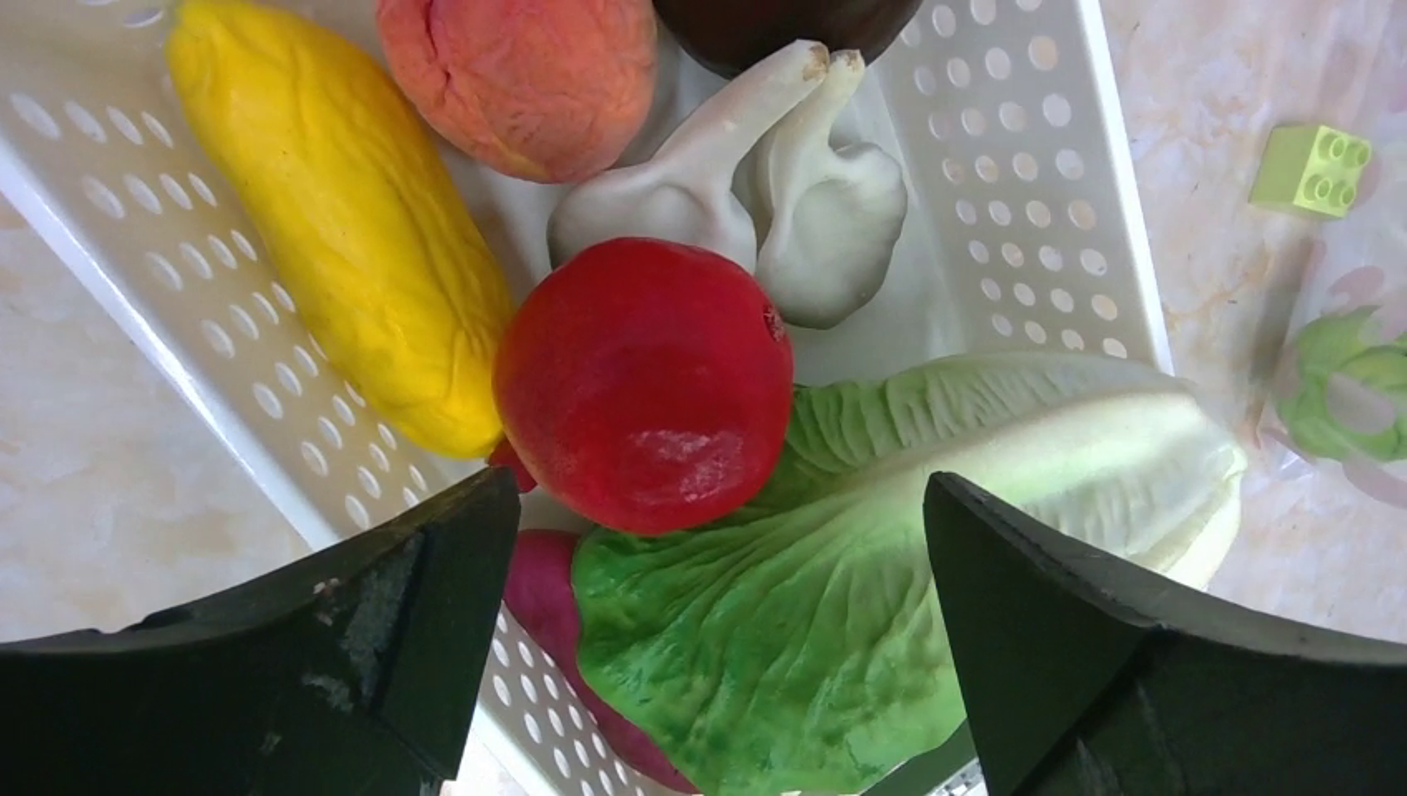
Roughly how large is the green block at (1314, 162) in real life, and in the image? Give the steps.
True span ≈ 3.4 cm
Edge pixels: (1300, 209), (1326, 127)
Span in the image = √((1326 − 1300)² + (209 − 127)²) = 86 px
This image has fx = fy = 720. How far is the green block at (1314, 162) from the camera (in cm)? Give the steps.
Distance from the camera = focal length × true span / span in the image = 720 × 3.4 / 86 = 28.5 cm
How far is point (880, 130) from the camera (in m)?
0.243
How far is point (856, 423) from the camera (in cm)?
19.7
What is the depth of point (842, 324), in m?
0.258
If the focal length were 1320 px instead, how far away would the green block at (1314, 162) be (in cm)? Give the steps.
Distance from the camera = focal length × true span / span in the image = 1320 × 3.4 / 86 = 52.2 cm
